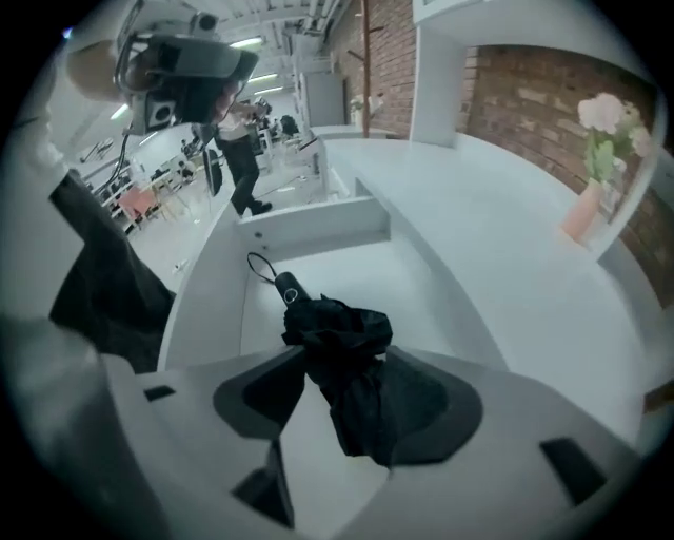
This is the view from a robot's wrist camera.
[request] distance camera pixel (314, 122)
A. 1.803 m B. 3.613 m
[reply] A.
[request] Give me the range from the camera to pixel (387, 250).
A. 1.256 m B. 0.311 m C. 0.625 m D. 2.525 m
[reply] B.
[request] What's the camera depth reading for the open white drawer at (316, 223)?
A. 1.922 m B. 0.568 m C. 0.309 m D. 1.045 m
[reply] C.
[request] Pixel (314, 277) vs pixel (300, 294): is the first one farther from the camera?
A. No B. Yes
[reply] B.
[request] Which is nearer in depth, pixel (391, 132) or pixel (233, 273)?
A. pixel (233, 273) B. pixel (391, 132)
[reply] A.
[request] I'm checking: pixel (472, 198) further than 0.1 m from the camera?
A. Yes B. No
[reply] A.
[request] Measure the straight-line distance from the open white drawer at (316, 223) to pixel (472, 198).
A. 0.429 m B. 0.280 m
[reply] B.
